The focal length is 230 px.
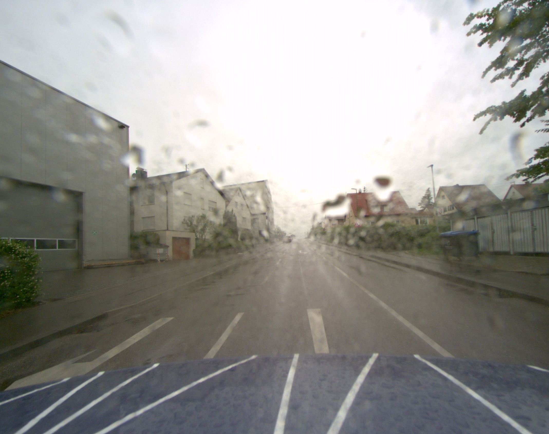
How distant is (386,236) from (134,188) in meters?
27.1

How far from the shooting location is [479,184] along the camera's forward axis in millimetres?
44439

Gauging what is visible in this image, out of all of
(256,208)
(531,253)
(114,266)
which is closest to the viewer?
(531,253)

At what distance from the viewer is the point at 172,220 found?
25900 millimetres

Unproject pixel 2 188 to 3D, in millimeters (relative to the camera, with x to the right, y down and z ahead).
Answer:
(-13910, -1388, 13753)

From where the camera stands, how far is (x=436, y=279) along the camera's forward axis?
24.3 ft

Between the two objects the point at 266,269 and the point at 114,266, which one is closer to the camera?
the point at 266,269

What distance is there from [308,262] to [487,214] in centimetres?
925

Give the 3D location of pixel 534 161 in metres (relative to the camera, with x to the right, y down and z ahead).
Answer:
(8.02, -1.72, 6.58)

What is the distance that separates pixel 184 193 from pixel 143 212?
479cm

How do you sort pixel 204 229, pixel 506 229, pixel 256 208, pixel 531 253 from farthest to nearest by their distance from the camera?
1. pixel 256 208
2. pixel 204 229
3. pixel 506 229
4. pixel 531 253

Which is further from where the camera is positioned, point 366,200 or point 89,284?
point 366,200

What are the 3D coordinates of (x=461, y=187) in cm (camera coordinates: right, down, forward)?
(3810, -599, 4439)

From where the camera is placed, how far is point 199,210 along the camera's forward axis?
2966cm

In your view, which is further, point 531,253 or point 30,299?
point 531,253

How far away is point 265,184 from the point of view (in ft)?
199

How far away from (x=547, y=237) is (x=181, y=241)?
80.1 ft

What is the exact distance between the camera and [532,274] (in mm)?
6269

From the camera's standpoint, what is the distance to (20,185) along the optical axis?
1446 cm

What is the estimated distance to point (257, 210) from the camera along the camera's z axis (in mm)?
60732

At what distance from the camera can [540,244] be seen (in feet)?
24.9

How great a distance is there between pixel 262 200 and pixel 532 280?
184ft

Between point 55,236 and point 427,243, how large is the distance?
23077 millimetres
